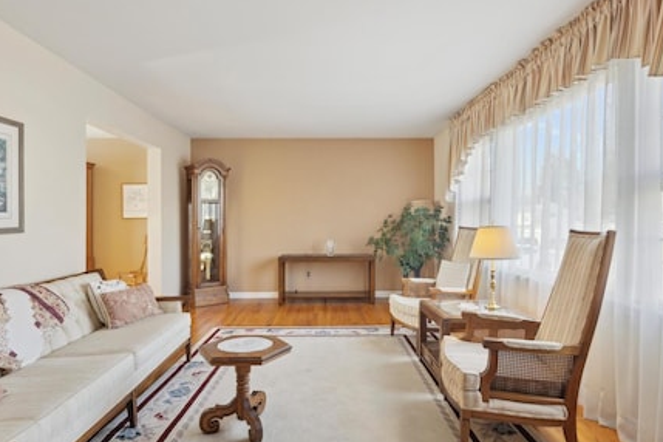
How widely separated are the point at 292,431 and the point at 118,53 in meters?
2.97

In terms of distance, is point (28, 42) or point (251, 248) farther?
point (251, 248)

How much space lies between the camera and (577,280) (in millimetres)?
2212

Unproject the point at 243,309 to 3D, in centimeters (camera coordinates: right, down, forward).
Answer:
(-120, 122, 556)

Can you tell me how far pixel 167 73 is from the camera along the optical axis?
3.57 metres

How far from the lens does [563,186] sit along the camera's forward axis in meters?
2.90

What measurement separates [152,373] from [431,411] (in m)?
1.85

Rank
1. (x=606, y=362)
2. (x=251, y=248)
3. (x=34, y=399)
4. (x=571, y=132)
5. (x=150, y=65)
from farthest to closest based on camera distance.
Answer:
(x=251, y=248), (x=150, y=65), (x=571, y=132), (x=606, y=362), (x=34, y=399)

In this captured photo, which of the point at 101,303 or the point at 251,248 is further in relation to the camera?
the point at 251,248

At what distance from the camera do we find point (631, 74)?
2.22 meters

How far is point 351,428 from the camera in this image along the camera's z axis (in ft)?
7.70

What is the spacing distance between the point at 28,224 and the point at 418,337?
125 inches

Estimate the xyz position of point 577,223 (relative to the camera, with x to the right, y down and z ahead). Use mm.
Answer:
(1654, 17, 2723)

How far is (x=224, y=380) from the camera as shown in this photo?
3.08m

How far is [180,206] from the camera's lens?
596cm

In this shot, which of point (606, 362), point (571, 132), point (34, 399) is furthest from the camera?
point (571, 132)

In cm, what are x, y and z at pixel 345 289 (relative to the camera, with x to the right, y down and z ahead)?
(22, 107, 632)

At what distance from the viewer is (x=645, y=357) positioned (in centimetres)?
207

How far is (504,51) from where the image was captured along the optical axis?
3.12 metres

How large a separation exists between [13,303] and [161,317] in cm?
101

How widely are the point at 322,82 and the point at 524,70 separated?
5.62 feet

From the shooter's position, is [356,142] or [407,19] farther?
[356,142]

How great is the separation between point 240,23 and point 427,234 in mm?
3731
